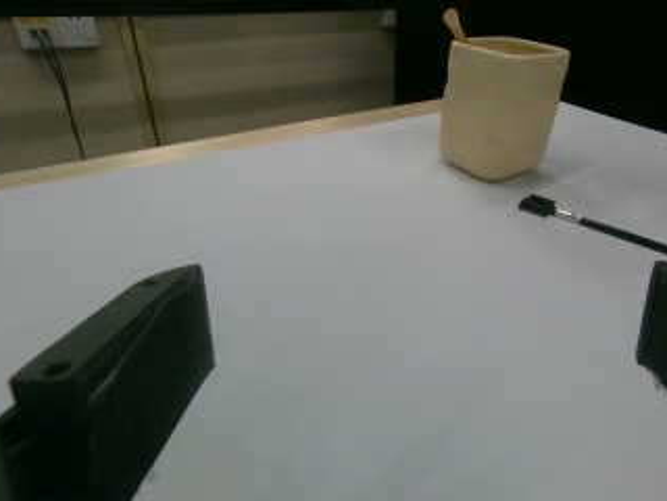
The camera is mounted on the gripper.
If air were blown at the cream square cup from the photo's middle outward, which way would the cream square cup be pushed, right or left?

right

To move the cream square cup away from the middle of the image, do I slide it left or right?

right

